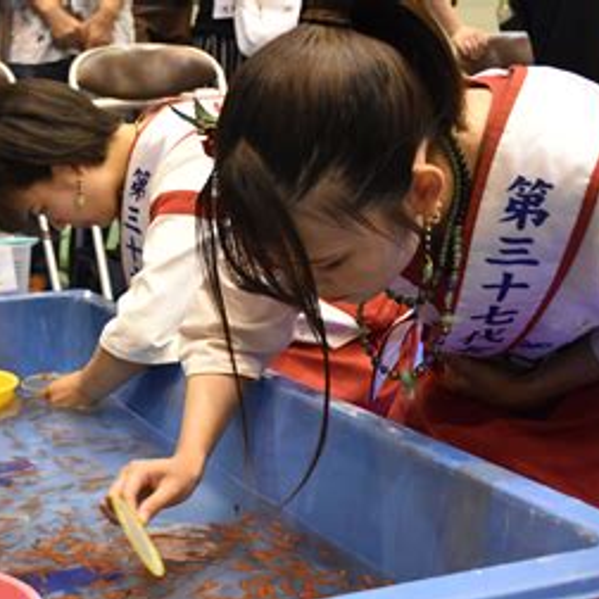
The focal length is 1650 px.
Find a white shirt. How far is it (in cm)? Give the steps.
Location: (160, 236)
Endpoints: (143, 362), (177, 103)
Size in pixels = √((177 - 143)² + (362 - 103)²) = 261 px
Real size ≈ 34.1 cm
Distance = focal length × real size / size in pixels = 1650 × 34.1 / 261 = 215.6 cm
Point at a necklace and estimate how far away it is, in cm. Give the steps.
Location: (431, 279)
Endpoints: (400, 381), (457, 143)
Size in pixels = √((457 - 400)² + (381 - 143)²) = 245 px
Real size ≈ 25.4 cm
Distance = focal length × real size / size in pixels = 1650 × 25.4 / 245 = 171.1 cm
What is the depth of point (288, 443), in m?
1.941
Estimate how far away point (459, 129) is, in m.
1.631
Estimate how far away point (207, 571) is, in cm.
182.6
